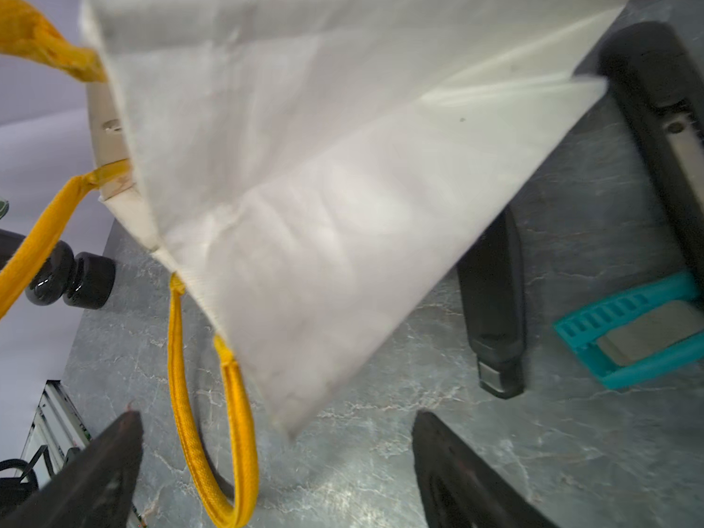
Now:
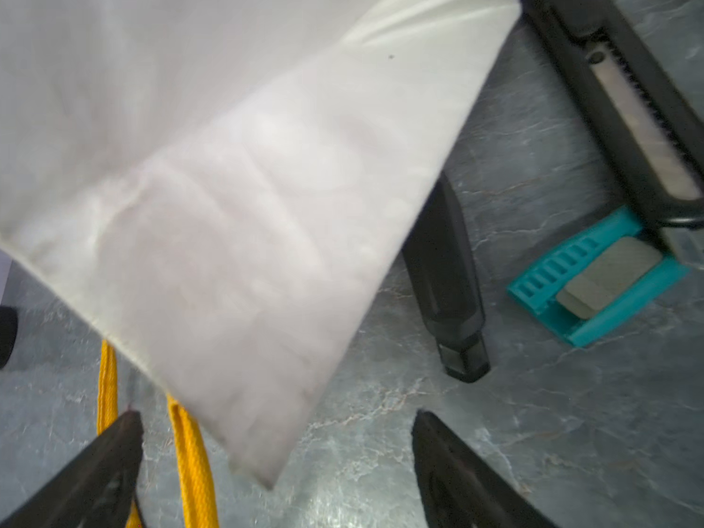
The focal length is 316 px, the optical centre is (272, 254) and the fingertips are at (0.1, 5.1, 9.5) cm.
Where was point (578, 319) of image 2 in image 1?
[614, 364]
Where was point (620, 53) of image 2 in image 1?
[700, 126]
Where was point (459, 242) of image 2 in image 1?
[513, 275]
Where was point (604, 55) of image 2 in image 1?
[684, 126]
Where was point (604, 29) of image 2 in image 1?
[687, 101]
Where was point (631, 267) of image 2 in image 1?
[675, 329]
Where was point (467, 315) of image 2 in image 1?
[509, 341]
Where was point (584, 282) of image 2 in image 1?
[625, 333]
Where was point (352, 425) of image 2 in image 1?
[389, 413]
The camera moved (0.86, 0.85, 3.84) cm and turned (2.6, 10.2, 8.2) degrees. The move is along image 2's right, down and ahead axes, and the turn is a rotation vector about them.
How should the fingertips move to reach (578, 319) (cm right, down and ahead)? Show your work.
Match in image 1: (614, 364)
Lens distortion: small
Without the rotation = (614, 364) rotated by (-2.6, -10.2, -8.2) degrees = (524, 322)
Shift in x = 524 - 578 = -54 px
Pixels from centre = 524 - 272 = 252 px
Depth = (focal length * move right - pixels from centre * move ahead) / shift = (316 * 0.86 - 252 * 3.84) / (-54) = (271.76 - 967.68) / (-54) = -695.92 / (-54) = 12.9 cm
Right of the camera ≈ 12.5 cm
Down from the camera ≈ 2.5 cm
From the fingertips = (right, down, depth) - fingertips = (12.5, 2.5, 12.9) - (0.1, 5.1, 9.5) = (12.4, -2.6, 3.4) cm
Would closing now pinch that exact spot? no
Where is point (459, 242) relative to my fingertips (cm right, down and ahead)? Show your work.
Match in image 1: (513, 275)
Lens distortion: small
Without the rotation = (513, 275) rotated by (-2.6, -10.2, -8.2) degrees = (436, 259)
Shift in x = 436 - 459 = -23 px
Pixels from centre = 436 - 272 = 164 px
Depth = (focal length * move right - pixels from centre * move ahead) / shift = (316 * 0.86 - 164 * 3.84) / (-23) = (271.76 - 629.76) / (-23) = -358 / (-23) = 15.6 cm
Right of the camera = (x - centre x) * depth / focal length = (459 - 272) * 15.6 / 316 = 9.2 cm
Down from the camera = (y - centre y) * depth / focal length = (242 - 254) * 15.6 / 316 = -0.6 cm
From the fingertips = (right, down, depth) - fingertips = (9.2, -0.6, 15.6) - (0.1, 5.1, 9.5) = (9.1, -5.7, 6.1) cm
Would closing now pinch that exact spot? no
